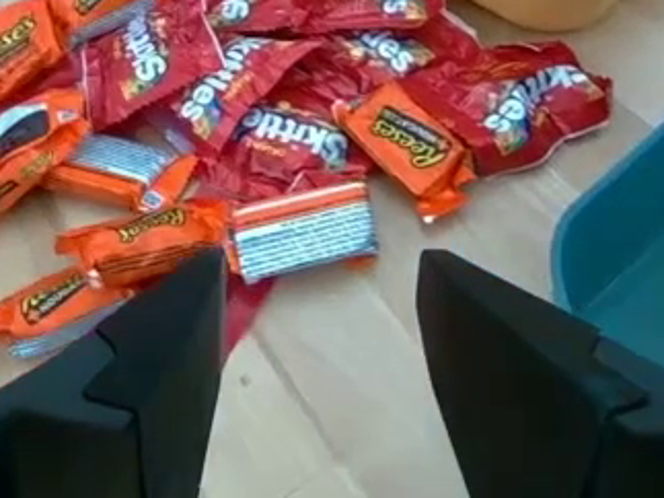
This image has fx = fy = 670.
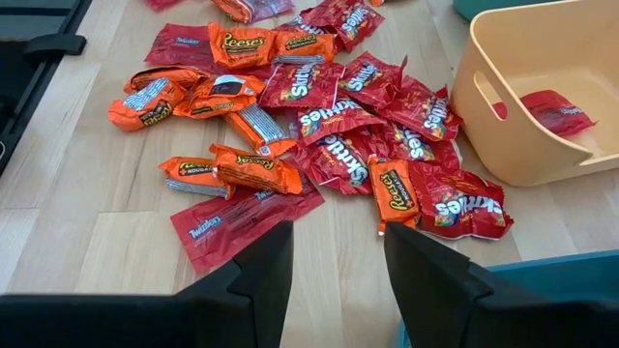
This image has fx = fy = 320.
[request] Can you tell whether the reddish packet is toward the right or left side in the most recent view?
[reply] right
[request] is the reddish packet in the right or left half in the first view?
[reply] right
